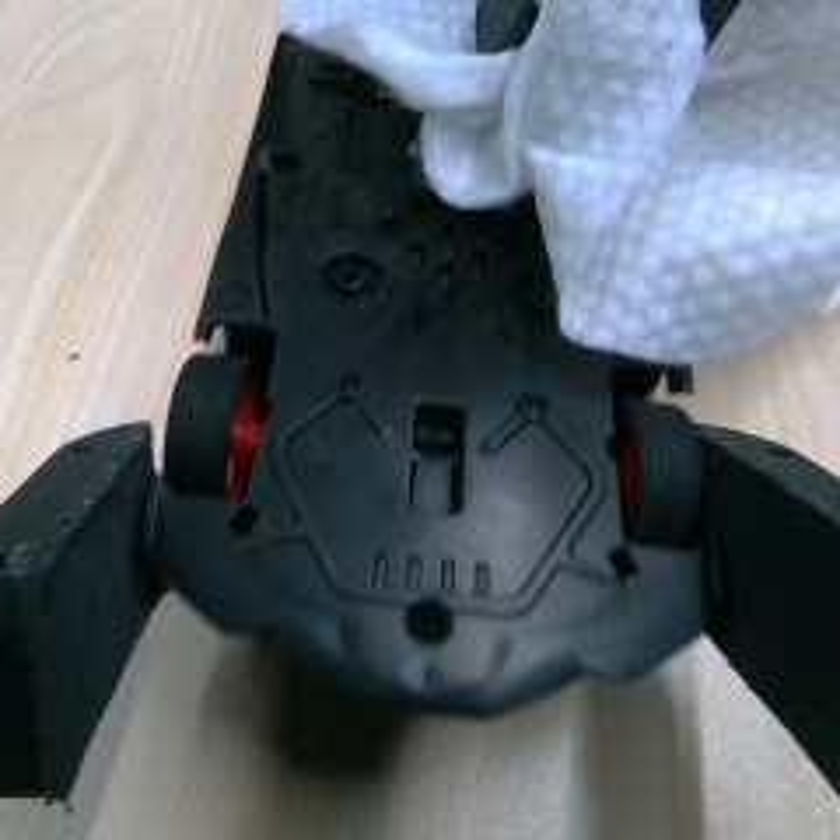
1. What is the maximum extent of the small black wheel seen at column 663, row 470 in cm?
1.5 cm, roughly.
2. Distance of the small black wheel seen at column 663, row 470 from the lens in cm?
Looks like 8.1 cm.
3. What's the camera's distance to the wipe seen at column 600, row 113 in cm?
Estimated at 9.4 cm.
